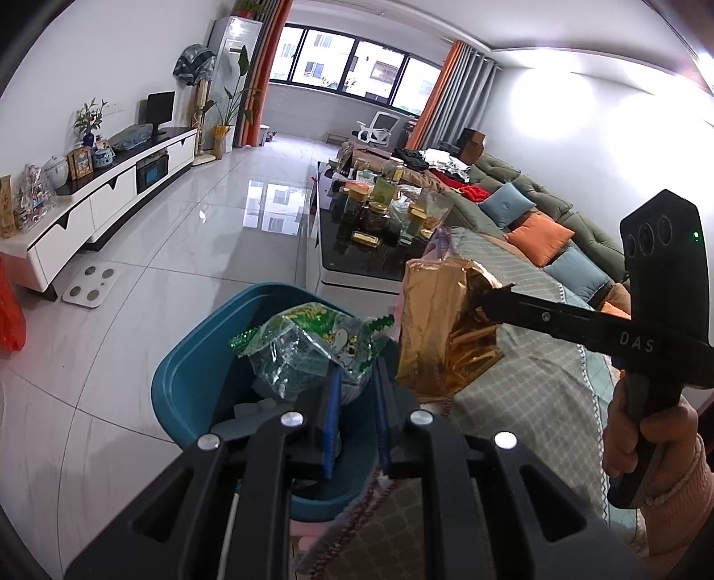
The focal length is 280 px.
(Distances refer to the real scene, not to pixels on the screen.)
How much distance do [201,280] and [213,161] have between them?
1.920 m

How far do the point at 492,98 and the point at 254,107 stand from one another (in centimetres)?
312.1

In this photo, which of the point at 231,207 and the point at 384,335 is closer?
the point at 384,335

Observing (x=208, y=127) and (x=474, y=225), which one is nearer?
(x=474, y=225)

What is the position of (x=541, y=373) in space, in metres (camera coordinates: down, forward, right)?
(0.071, 0.209, 0.171)

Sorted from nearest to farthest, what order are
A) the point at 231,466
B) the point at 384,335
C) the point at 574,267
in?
the point at 231,466 → the point at 384,335 → the point at 574,267

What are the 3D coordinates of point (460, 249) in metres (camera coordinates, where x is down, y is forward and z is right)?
(-0.068, 0.365, 0.144)

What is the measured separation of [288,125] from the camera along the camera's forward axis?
3.633 m

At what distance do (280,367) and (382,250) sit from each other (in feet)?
2.918

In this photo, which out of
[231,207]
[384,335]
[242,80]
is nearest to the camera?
[384,335]

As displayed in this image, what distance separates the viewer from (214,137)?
230.4 cm

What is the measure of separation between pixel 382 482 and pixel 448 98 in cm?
389.2

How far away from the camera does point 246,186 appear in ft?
6.575

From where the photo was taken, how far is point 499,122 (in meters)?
2.617

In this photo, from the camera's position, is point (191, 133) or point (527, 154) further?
point (527, 154)

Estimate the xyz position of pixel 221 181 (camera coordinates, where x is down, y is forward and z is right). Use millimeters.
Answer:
(-989, 1985, -1173)

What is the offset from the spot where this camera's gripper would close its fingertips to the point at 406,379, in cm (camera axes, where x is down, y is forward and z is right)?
(1.1, 1.7, 2.7)

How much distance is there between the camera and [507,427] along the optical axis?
0.503 ft

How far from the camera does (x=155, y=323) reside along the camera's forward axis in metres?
0.875

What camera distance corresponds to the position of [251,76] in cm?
221.9

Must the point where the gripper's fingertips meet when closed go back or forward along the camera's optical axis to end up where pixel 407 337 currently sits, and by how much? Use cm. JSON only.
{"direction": "forward", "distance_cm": 2.2}

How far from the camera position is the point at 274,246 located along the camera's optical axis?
58.77 inches

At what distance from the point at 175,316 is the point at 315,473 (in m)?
1.145

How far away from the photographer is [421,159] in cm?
256.5

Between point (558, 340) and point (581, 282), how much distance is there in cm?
148.1

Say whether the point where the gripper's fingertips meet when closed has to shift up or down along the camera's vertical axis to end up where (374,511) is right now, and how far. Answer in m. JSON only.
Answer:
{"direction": "down", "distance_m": 0.069}

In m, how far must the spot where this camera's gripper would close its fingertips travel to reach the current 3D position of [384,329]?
0.026
